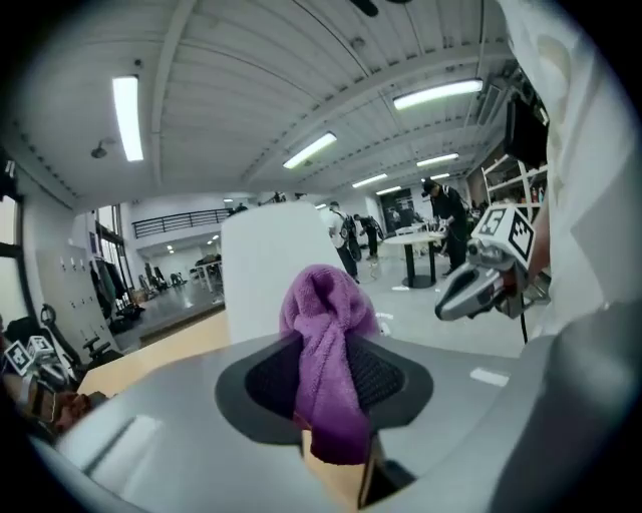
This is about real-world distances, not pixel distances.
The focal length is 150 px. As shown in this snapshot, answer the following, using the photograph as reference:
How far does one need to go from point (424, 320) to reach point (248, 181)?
4.233 metres

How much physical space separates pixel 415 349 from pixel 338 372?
2.15 inches

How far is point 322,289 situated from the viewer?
0.111 metres

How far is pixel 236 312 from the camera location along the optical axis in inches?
5.66

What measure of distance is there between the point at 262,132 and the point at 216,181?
1727mm

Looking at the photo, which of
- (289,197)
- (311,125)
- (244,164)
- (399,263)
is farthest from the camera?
(289,197)

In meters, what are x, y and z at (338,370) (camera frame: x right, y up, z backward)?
(0.013, -0.081, -0.090)

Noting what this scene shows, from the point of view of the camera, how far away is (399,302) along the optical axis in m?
1.865

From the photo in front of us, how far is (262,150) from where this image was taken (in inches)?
98.83

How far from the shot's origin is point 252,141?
2.143 m

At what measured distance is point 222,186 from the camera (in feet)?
9.838

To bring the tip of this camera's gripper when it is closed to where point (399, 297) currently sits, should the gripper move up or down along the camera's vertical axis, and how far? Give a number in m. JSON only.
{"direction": "down", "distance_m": 0.550}

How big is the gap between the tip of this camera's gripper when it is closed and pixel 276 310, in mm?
56

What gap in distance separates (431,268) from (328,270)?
2.662 meters

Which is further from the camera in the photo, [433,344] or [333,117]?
[333,117]

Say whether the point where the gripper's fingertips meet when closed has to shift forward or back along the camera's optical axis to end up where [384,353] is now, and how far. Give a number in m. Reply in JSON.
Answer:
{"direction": "back", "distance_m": 0.038}

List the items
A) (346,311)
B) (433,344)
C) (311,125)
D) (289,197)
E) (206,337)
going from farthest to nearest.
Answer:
(289,197) → (311,125) → (433,344) → (206,337) → (346,311)

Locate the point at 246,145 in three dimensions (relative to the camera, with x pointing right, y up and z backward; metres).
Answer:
(-1.323, 1.966, -2.189)

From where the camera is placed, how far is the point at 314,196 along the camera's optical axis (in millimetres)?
4933

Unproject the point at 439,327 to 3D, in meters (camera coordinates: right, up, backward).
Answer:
(1.187, -0.715, -1.186)

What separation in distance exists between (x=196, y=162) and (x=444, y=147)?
20.547ft

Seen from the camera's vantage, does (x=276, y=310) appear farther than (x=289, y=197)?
No

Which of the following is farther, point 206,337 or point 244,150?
point 244,150

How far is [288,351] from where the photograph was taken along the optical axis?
0.086m

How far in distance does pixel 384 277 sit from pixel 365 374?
3.111 meters

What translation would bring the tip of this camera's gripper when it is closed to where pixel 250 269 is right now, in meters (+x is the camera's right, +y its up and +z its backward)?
(-0.078, 0.040, -0.033)

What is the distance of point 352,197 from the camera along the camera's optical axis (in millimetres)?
4906
